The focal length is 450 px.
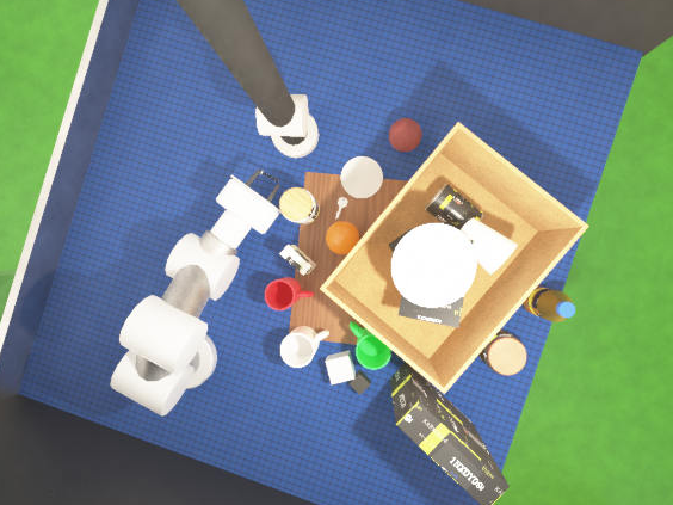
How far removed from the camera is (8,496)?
799 mm

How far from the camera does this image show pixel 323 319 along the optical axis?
1.059m

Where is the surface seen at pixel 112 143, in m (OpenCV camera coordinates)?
(-0.549, -0.266, 1.098)

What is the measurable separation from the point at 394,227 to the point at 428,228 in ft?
0.647

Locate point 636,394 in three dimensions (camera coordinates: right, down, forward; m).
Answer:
(1.076, 0.509, 1.597)

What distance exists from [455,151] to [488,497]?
25.85 inches

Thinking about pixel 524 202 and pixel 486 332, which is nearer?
pixel 486 332

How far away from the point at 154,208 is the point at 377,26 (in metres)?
0.687

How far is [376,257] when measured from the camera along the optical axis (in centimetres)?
104.5

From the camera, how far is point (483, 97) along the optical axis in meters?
1.027

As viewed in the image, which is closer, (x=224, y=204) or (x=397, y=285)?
(x=397, y=285)

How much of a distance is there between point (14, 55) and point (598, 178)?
2.110 meters

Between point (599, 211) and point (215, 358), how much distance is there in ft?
4.611

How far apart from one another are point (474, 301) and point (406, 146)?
0.386 m

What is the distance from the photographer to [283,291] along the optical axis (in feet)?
3.484

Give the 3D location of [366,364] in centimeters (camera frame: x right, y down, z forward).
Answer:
(6.5, 24.0, 95.6)

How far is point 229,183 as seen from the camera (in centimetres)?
95.5

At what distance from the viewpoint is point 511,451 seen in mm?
1633

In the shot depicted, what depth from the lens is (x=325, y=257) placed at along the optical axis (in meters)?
1.058

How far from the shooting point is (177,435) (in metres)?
1.090
